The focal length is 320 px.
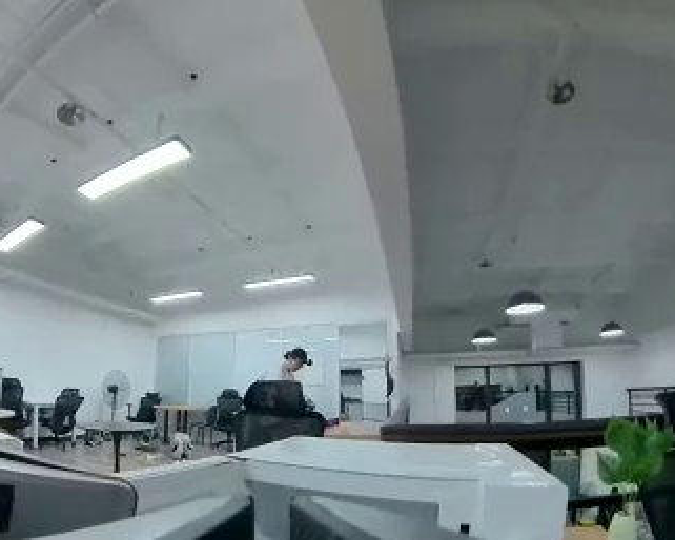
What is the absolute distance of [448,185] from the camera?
2745mm

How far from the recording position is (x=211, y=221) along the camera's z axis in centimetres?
374.5

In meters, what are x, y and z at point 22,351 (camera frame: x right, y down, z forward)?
(-4.545, 0.969, 3.138)

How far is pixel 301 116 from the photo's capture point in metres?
2.706

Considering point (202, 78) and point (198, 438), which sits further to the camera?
point (198, 438)

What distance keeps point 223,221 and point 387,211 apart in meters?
2.547

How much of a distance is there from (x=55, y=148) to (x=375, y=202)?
9.809 ft

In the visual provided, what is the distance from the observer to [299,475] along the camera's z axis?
352 millimetres

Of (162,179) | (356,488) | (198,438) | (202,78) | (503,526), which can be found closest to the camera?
(503,526)

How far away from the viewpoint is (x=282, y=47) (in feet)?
7.057

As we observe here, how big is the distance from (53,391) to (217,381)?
2684 mm

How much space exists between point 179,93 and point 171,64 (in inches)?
10.63

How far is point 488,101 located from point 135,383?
5.775m

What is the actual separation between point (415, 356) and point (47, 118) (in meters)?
6.047

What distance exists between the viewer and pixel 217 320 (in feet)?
16.325

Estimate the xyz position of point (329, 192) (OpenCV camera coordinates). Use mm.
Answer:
(-80, -849, 3555)

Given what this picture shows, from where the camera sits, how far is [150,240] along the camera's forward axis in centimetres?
389.6

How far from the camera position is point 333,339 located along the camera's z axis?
485.2cm

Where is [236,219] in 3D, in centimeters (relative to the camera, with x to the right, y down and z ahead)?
(-120.3, -64.4, 380.2)

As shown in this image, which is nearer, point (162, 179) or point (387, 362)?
point (162, 179)

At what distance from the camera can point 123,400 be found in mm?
4102

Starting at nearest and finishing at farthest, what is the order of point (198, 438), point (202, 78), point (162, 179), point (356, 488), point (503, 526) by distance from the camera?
point (503, 526), point (356, 488), point (202, 78), point (162, 179), point (198, 438)

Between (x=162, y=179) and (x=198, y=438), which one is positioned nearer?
(x=162, y=179)
